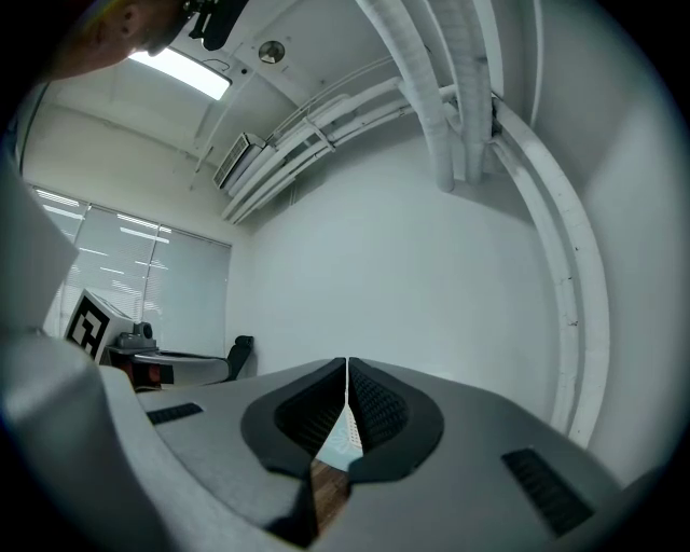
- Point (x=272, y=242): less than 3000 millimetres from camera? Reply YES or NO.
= YES.
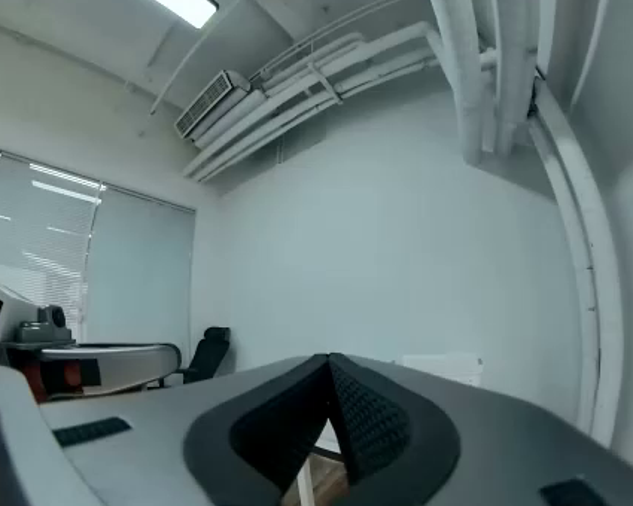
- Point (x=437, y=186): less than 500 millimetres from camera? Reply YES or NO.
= NO.
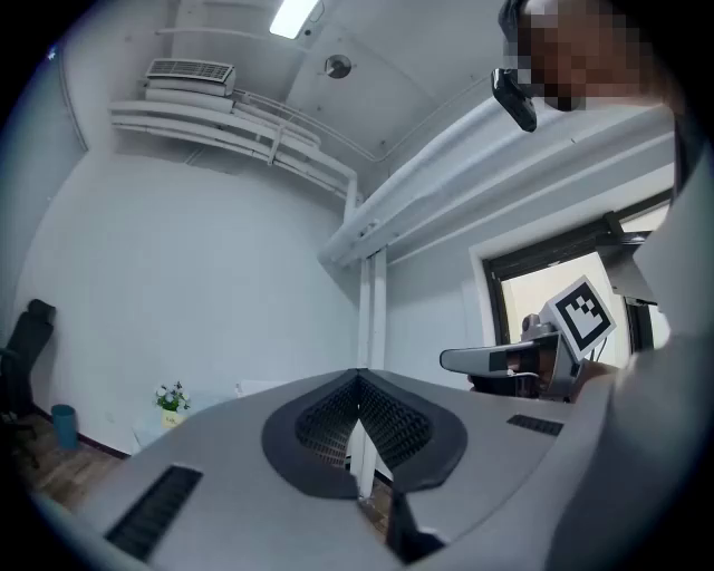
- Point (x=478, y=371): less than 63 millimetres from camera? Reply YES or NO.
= NO.
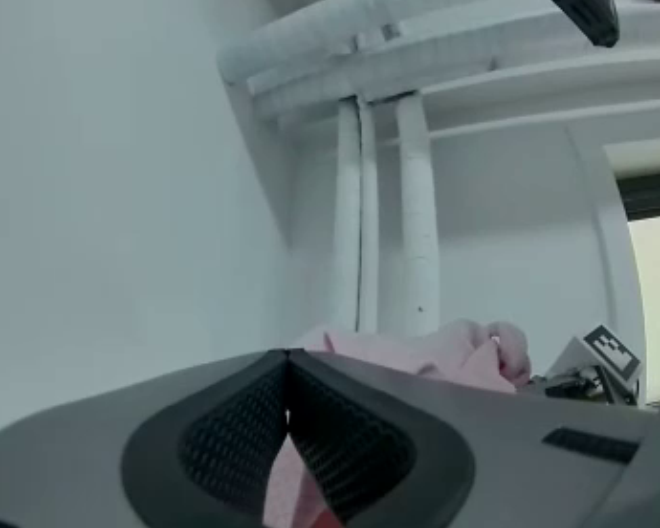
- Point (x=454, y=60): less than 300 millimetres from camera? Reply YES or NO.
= NO.
